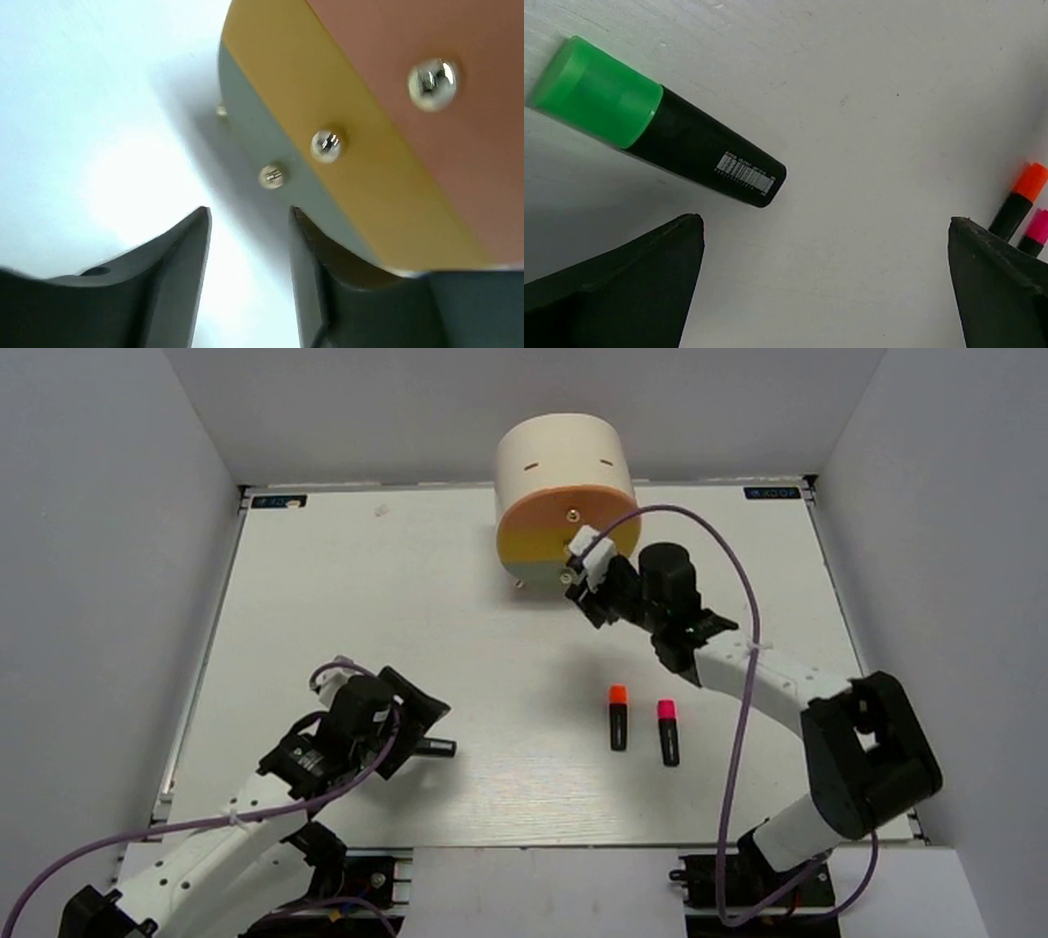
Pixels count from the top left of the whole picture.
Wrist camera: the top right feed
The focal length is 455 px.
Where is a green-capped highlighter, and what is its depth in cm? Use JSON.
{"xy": [653, 120], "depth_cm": 16.1}
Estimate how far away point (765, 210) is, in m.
0.229
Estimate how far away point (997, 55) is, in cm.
31.0
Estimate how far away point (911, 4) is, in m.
0.241
